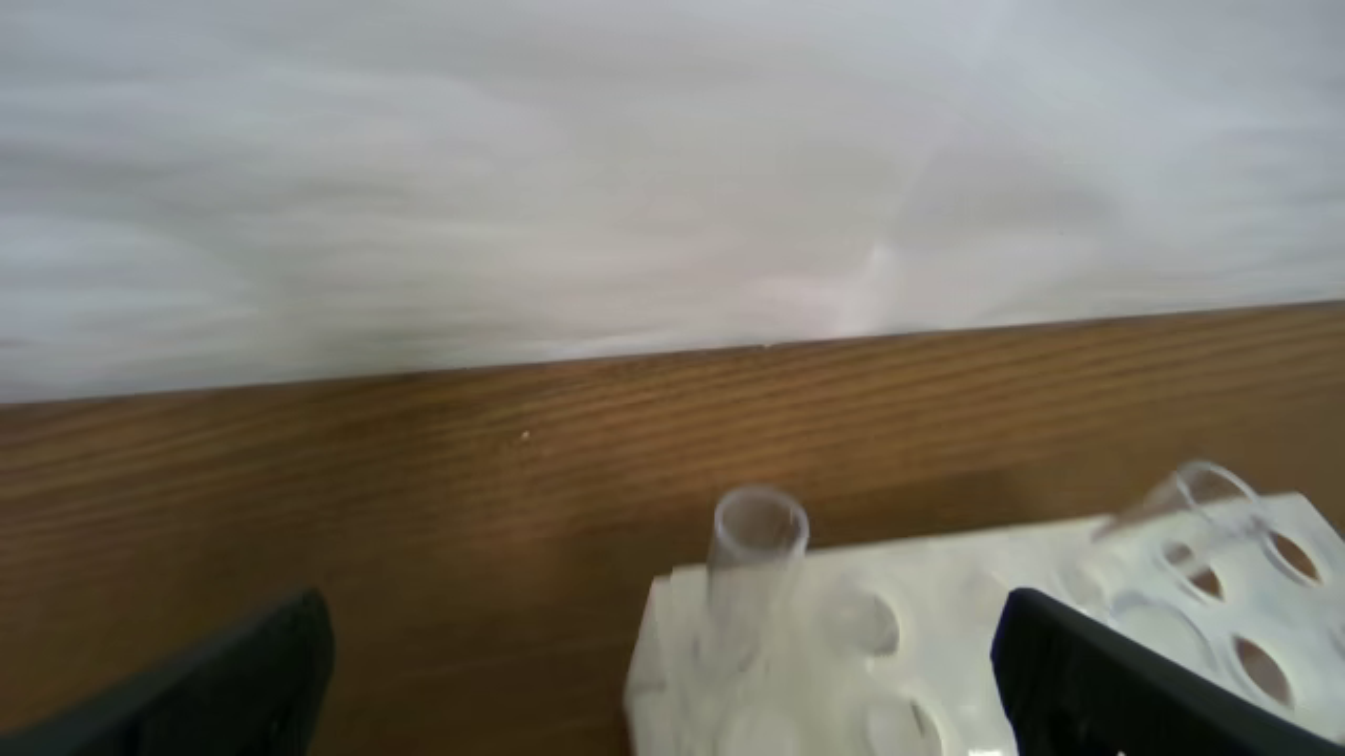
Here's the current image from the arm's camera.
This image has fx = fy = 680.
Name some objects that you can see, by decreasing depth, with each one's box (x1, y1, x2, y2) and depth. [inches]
- clear plastic test tube: [1057, 460, 1267, 613], 6.5 in
- white test tube rack: [624, 494, 1345, 756], 5.8 in

